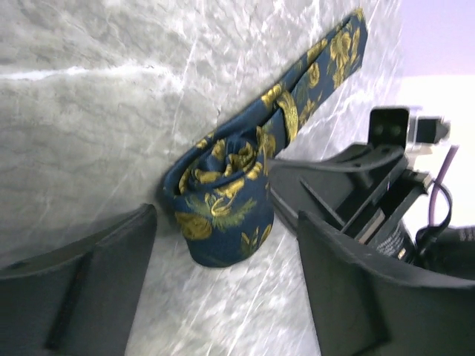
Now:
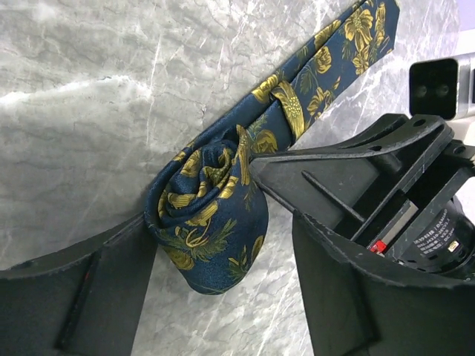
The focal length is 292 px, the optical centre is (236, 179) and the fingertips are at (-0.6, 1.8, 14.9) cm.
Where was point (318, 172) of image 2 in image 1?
[310, 179]
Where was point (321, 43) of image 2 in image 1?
[312, 59]
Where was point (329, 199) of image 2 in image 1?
[317, 204]
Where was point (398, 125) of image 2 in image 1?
[367, 151]
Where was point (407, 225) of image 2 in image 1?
[376, 230]
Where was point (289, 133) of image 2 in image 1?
[285, 139]
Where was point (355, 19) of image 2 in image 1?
[338, 40]
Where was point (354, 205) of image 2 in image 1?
[336, 211]
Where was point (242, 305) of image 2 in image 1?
[224, 298]
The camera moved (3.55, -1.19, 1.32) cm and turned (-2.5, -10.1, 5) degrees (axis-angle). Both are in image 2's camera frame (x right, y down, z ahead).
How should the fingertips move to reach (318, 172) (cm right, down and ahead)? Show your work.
Match in image 1: (310, 179)
Lens distortion: small
Without the rotation = (310, 179) rotated by (2.5, 10.1, -5) degrees = (367, 157)
Disparity in x = 367 - 318 = 49 px
Pixels from centre = 367 - 236 = 131 px
Depth = (focal length * move right - pixels from centre * move ahead) / disparity = (292 * 3.55 - 131 * 1.32) / 49 = (1036.6 - 172.92) / 49 = 863.68 / 49 = 17.6 cm
Right of the camera = (x - centre x) * depth / focal length = (318 - 236) * 17.6 / 292 = 4.9 cm
Down from the camera = (y - centre y) * depth / focal length = (172 - 179) * 17.6 / 292 = -0.4 cm
From the fingertips = (right, down, depth) - fingertips = (4.9, -0.4, 17.6) - (-0.6, 1.8, 14.9) = (5.5, -2.2, 2.7) cm
Between the fingers? no
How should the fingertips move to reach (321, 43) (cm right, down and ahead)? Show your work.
Match in image 1: (312, 59)
Lens distortion: small
Without the rotation = (312, 59) rotated by (2.5, 10.1, -5) degrees = (360, 27)
Disparity in x = 360 - 321 = 39 px
Pixels from centre = 360 - 236 = 124 px
Depth = (focal length * move right - pixels from centre * move ahead) / disparity = (292 * 3.55 - 124 * 1.32) / 39 = (1036.6 - 163.68) / 39 = 872.92 / 39 = 22.4 cm
Right of the camera: about 6.6 cm
Down from the camera: about -10.7 cm
From the fingertips = (right, down, depth) - fingertips = (6.6, -10.7, 22.4) - (-0.6, 1.8, 14.9) = (7.2, -12.5, 7.5) cm
Between the fingers? no
